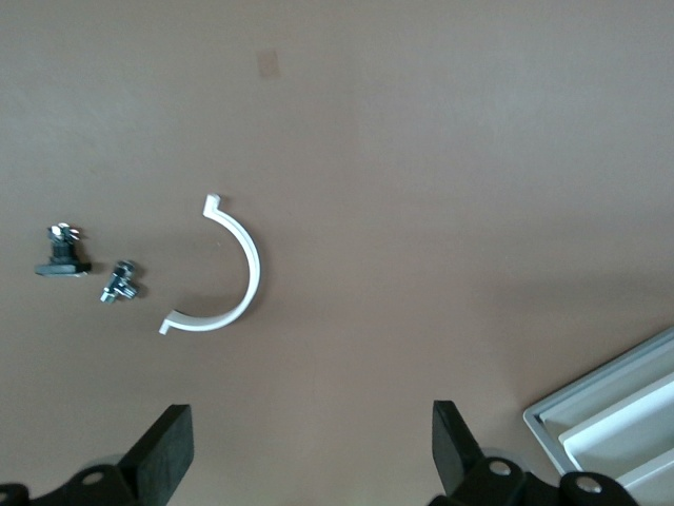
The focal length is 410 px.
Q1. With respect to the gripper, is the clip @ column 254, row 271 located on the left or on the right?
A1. I'm going with left.

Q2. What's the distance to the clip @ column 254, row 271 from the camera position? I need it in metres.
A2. Looks like 0.516 m.

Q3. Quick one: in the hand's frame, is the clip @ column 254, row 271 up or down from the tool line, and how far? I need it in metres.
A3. About 0.014 m up.

